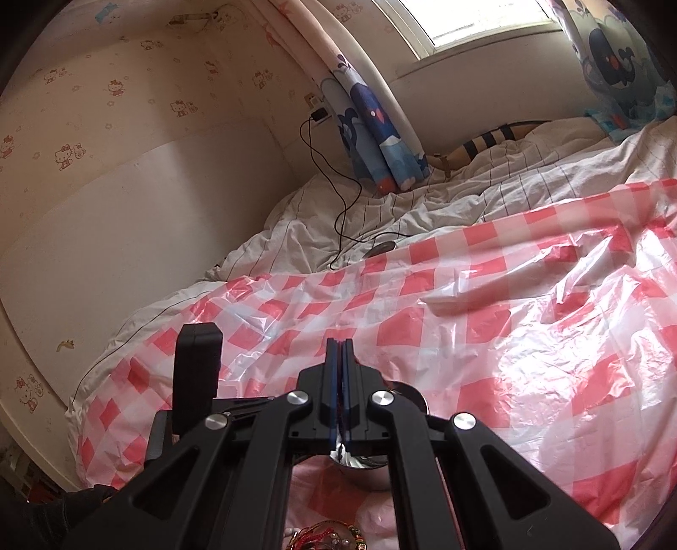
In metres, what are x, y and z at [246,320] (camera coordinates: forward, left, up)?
(0.525, 0.199, -0.078)

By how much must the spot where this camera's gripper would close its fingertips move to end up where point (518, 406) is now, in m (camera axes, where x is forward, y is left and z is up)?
(0.035, -0.150, -0.067)

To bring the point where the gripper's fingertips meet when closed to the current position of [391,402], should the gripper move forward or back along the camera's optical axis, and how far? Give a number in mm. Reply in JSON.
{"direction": "back", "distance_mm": 53}

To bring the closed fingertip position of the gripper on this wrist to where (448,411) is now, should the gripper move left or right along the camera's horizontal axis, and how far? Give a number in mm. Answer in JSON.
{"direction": "right", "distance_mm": 104}

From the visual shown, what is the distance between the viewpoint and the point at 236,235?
2.972 feet

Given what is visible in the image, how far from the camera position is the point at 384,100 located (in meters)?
0.683

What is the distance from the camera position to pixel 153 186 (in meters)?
0.676

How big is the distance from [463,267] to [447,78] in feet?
2.537

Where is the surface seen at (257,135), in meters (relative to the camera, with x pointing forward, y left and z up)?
(1.032, 0.385, 0.694)

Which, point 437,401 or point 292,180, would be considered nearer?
point 437,401

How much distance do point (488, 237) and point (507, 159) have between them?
14.41 inches

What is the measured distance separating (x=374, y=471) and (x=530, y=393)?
0.485 feet

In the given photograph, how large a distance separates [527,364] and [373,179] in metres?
0.732

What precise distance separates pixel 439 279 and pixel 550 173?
1.242ft

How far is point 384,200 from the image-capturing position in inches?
29.45

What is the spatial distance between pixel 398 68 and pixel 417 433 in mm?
1062

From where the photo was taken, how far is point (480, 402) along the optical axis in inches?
7.69

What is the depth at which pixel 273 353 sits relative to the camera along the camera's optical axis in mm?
429

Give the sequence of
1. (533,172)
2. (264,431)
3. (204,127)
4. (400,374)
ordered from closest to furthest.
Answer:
1. (264,431)
2. (400,374)
3. (533,172)
4. (204,127)

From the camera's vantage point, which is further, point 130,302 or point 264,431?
point 130,302

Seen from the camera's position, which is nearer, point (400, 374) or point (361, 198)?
point (400, 374)

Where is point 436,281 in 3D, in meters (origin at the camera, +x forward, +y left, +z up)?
(0.363, -0.141, 0.003)

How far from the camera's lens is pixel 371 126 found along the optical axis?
68.8 cm

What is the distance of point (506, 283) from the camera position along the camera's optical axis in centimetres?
28.4

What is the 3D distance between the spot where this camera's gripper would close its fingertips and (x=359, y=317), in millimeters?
280

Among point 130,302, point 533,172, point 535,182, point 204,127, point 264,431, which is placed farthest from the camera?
point 204,127

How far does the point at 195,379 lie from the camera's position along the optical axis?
12.5 centimetres
